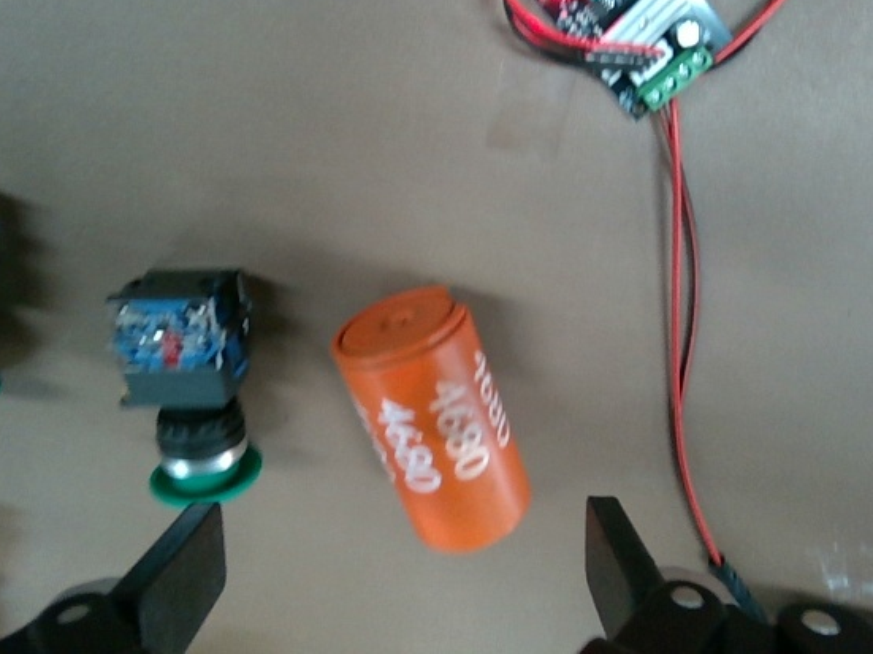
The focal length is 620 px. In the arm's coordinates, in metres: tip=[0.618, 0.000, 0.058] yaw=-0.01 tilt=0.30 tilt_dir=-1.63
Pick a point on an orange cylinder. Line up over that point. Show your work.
Orange cylinder: at (412, 361)
Where the gripper would land: (415, 444)
Offset right in the image ≈ 0.000 m
Offset up in the image ≈ 0.029 m
Image right, in the arm's axes = (cos(yaw), sin(yaw)) = (cos(-0.01), sin(-0.01)) = (1.000, -0.010)
Image up, in the arm's axes = (-sin(yaw), cos(yaw)) = (0.010, 1.000)
Move = offset right × image right + offset up × image up = 0.000 × (1.000, -0.010) + 0.029 × (0.010, 1.000) = (0.000, 0.029) m
New position = tip + move = (0.618, 0.000) + (0.000, 0.029) = (0.618, 0.029) m
Length of the move = √(0.000² + 0.029²) = 0.029 m
Lined up to begin with (within 0.02 m)? 0.029 ≥ 0.02, so no
